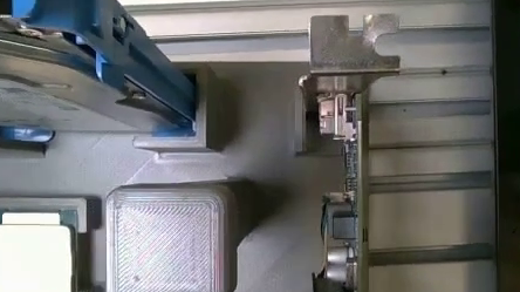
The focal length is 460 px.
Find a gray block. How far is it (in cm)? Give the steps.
Location: (170, 248)
Edge pixels: (107, 246), (237, 246)
Apparent size = 237 - 107 = 130 px
Actual size ≈ 2.9 cm
Distance = focal length × actual size / apparent size = 460 × 2.9 / 130 = 10.3 cm
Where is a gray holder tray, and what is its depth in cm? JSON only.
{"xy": [261, 189], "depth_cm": 24.1}
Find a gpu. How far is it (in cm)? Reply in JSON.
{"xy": [350, 212], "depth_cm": 14.6}
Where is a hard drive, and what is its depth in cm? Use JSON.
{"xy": [56, 60], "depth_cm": 10.9}
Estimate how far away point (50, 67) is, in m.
0.113
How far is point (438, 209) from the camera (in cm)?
24.9
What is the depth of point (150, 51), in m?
0.144
